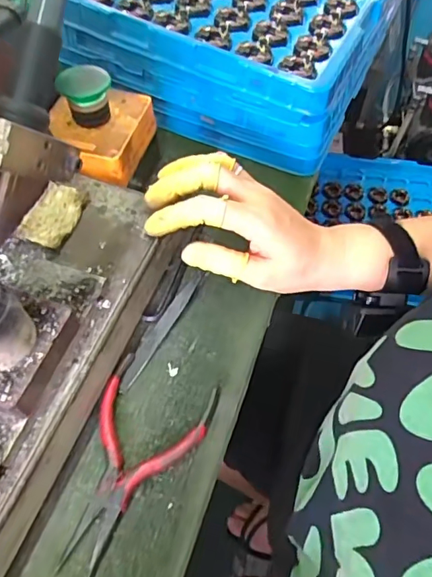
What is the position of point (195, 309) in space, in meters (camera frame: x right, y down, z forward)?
(-0.014, 0.014, 0.364)

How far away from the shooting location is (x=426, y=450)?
220 mm

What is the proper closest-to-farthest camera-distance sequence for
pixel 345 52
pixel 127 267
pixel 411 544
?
pixel 411 544 → pixel 127 267 → pixel 345 52

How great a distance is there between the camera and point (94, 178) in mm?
373

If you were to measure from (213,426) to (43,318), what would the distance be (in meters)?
0.127

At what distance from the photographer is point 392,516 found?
22.4 centimetres

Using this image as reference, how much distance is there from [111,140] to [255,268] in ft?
0.492

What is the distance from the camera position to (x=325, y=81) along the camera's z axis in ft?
1.174

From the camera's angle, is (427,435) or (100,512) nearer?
(427,435)

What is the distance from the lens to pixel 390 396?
9.76 inches

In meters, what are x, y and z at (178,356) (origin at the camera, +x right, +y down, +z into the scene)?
(-0.024, 0.046, 0.349)

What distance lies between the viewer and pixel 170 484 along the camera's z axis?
30.9cm

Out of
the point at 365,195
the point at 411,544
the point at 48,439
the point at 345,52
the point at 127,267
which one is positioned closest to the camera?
the point at 411,544

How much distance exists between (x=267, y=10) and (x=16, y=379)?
37.5 centimetres

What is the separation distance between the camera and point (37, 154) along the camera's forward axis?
0.221 m

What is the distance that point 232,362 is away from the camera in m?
0.345

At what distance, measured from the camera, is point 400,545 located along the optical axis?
8.45 inches

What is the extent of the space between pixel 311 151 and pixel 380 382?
224 millimetres

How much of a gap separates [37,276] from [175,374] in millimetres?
111

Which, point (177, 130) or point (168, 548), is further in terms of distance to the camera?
point (177, 130)

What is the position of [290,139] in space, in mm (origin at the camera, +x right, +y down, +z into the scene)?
(65, -129, 400)

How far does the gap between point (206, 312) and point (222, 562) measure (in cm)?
74.7

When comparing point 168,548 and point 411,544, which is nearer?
point 411,544
